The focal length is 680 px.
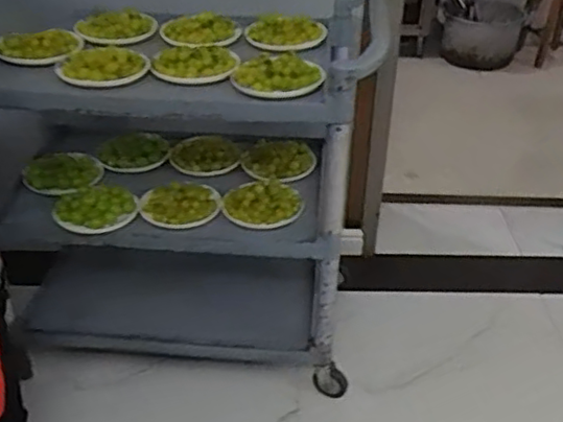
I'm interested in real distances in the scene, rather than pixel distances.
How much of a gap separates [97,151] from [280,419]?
872mm

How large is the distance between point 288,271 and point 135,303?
45.3 centimetres

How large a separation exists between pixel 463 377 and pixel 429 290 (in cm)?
37.3

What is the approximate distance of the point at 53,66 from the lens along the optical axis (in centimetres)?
150.2

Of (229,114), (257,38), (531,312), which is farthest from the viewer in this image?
(531,312)

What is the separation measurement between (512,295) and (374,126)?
0.694 m

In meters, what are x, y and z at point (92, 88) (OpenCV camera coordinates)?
(-0.399, -0.259, 1.450)

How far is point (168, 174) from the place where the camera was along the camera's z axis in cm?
182.9

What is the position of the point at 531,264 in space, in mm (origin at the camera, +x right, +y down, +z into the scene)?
(838, 181, 2289)

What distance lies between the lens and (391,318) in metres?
2.101

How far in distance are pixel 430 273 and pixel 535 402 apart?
22.20 inches

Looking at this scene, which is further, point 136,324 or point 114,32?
point 136,324

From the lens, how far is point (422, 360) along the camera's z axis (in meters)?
1.952

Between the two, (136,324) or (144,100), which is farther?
(136,324)

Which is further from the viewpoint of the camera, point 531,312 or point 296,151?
point 531,312

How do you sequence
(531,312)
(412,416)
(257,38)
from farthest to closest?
(531,312) > (412,416) > (257,38)

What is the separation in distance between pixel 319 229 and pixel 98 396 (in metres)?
0.808

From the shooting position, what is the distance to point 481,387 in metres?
1.876

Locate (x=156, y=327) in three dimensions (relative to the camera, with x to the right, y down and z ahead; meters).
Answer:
(-0.338, 0.314, 1.850)

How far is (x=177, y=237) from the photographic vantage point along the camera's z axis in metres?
1.605

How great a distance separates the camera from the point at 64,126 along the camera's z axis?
1.876 metres

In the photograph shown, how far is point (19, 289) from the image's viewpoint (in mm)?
2137

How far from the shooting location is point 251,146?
75.04 inches
